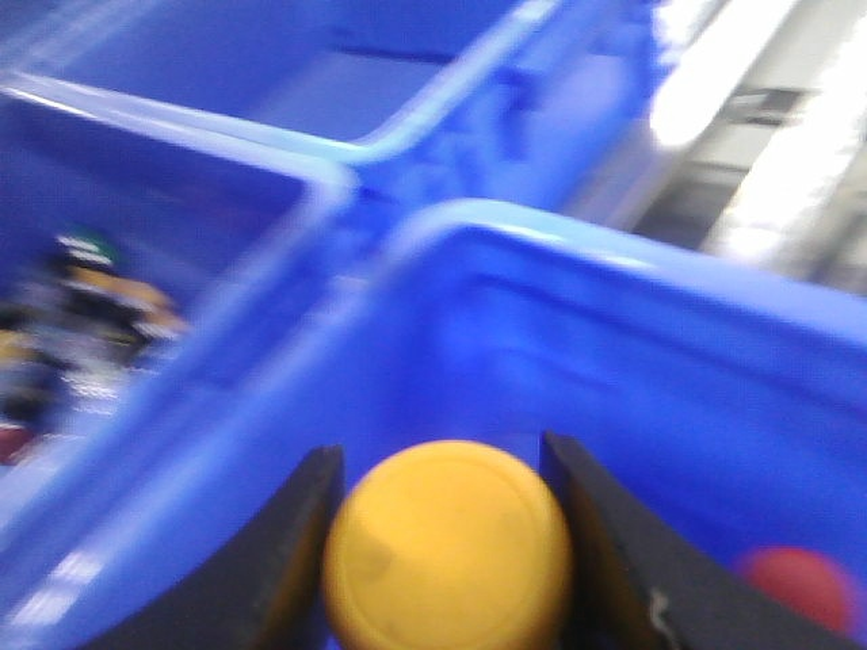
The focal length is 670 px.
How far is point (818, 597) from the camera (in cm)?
21.9
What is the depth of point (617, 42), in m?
0.45
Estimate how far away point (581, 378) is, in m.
0.29
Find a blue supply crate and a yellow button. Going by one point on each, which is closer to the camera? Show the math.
Blue supply crate: at (443, 98), depth ~ 33.5 cm
Yellow button: at (450, 555), depth ~ 8.7 cm
Depths: 8.7 < 33.5
Answer: yellow button
